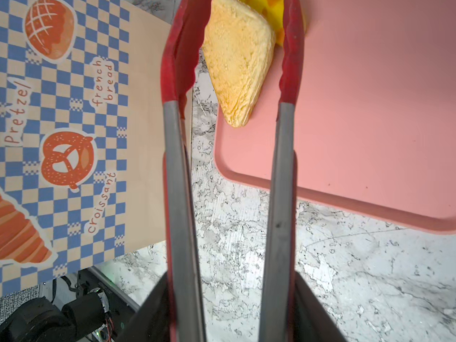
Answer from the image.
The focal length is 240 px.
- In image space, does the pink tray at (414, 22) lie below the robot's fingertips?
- No.
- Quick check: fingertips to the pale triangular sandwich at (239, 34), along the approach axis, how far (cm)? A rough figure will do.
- Around 22 cm forward.
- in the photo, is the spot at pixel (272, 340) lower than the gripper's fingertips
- Yes.
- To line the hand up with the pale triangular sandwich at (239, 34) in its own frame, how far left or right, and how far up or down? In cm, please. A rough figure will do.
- You'd move 1 cm right and 7 cm up.
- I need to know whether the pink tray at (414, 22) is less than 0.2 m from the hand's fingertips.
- No.
